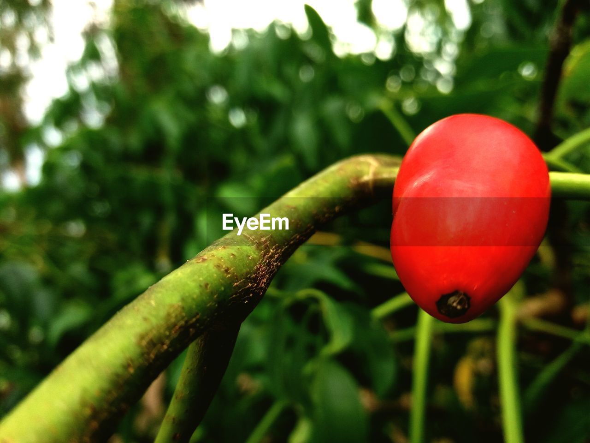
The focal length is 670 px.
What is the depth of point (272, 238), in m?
0.053
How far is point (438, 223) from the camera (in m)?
0.055
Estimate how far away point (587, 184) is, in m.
0.054
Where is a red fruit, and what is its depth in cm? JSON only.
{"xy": [467, 215], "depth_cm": 5.4}
